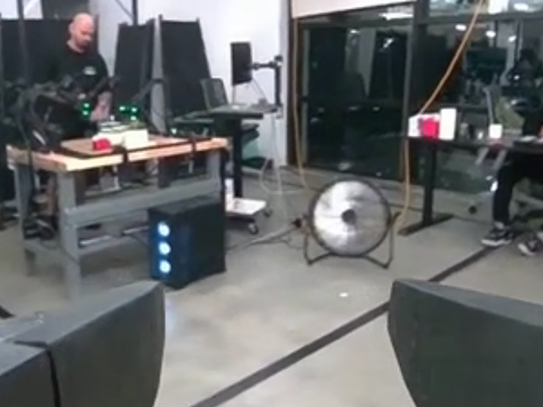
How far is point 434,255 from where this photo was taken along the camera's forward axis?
417.4 centimetres

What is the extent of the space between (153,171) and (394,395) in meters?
2.123

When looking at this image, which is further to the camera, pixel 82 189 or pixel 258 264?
pixel 258 264

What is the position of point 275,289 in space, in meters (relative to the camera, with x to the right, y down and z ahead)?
(0.015, 0.518, 3.548)

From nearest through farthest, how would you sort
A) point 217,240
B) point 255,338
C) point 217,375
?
1. point 217,375
2. point 255,338
3. point 217,240

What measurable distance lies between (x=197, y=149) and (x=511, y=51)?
10.253 feet

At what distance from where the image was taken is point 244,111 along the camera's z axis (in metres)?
4.285

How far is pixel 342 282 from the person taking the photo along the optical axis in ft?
12.043

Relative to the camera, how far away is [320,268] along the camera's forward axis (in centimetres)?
391.1

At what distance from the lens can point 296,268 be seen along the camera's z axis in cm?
390.1

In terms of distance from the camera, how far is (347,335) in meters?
2.996

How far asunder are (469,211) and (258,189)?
1.958 m

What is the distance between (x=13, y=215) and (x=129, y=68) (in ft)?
6.166

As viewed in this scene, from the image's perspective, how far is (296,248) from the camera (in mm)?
4275

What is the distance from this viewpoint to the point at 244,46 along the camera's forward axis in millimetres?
4421

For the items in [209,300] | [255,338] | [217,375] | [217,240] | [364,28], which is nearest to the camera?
[217,375]

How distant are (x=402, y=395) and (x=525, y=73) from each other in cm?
366.5

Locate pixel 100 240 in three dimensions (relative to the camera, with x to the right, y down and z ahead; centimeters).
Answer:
(-103.8, 22.6, 350.2)

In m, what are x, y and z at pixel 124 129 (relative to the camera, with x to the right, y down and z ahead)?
(-0.898, -0.446, 3.527)

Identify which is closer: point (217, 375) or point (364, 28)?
point (217, 375)

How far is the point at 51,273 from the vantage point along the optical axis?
3.664 m

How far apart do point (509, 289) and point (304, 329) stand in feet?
4.460
